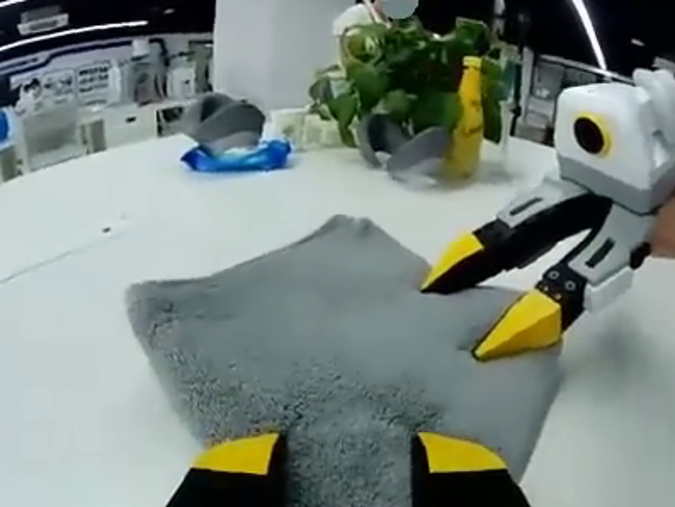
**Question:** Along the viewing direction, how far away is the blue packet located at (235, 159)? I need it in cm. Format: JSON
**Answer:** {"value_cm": 52.6}

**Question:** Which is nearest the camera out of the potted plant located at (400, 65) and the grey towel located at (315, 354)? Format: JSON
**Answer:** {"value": "grey towel"}

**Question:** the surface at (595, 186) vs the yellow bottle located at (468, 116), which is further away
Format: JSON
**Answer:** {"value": "yellow bottle located at (468, 116)"}

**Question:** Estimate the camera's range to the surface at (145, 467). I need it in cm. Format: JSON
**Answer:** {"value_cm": 11.8}

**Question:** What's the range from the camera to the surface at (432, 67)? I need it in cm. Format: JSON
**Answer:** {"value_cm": 51.7}

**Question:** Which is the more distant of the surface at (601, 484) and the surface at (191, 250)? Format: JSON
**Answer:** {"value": "surface at (191, 250)"}

